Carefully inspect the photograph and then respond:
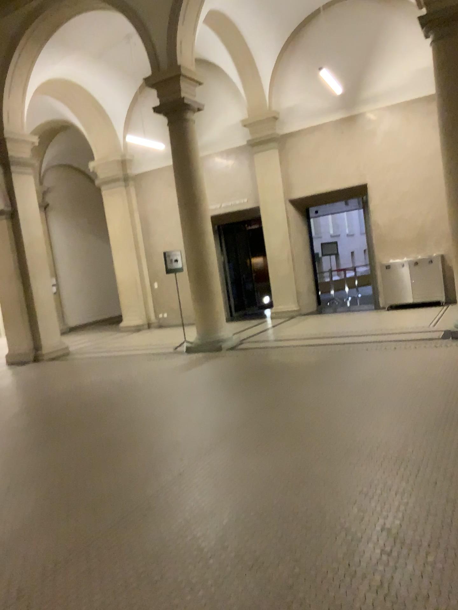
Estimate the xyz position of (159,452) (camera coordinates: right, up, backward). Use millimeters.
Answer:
(-532, -1208, -3988)

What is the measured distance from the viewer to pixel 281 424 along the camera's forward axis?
428 cm

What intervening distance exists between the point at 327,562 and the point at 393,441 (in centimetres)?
148

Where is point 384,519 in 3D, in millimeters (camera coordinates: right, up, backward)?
(802, -1138, -2623)

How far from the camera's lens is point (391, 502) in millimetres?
2777

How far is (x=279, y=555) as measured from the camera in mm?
2430

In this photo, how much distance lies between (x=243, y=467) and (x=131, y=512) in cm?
82

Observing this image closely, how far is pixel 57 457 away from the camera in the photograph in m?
4.22

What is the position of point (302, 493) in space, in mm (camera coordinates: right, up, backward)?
(443, -1153, -3016)

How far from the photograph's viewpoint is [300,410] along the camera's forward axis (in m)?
4.58

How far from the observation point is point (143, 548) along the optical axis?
8.73 ft

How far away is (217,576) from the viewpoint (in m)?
2.34

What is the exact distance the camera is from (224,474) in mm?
3430

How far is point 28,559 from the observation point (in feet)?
8.86
